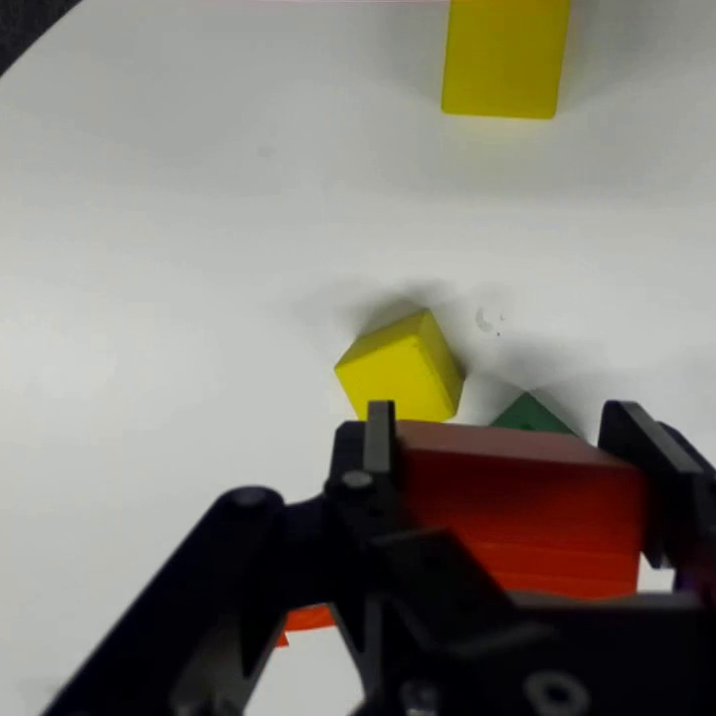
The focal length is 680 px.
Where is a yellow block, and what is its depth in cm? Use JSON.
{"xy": [507, 33], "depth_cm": 28.8}
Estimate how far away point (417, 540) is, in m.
0.10
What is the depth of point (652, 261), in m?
0.35
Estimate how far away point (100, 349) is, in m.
0.44
